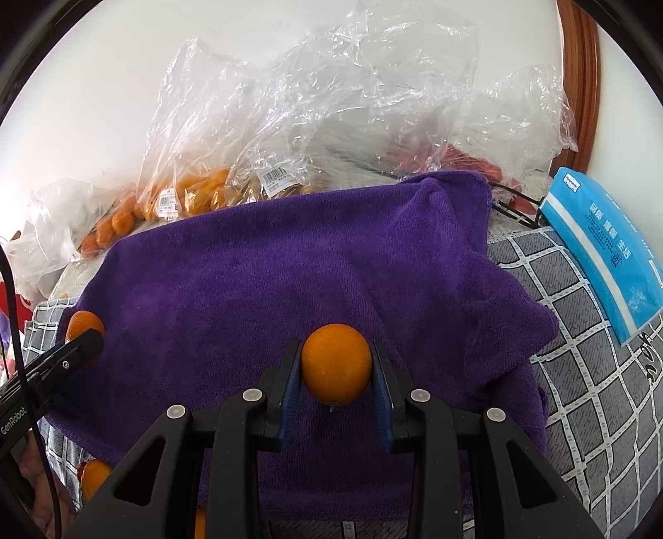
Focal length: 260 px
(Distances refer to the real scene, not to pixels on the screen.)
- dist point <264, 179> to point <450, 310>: 19 centimetres.
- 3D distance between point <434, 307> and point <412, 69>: 17 centimetres.
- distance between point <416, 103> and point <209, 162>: 24 centimetres.
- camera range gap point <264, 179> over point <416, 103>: 6 centimetres.
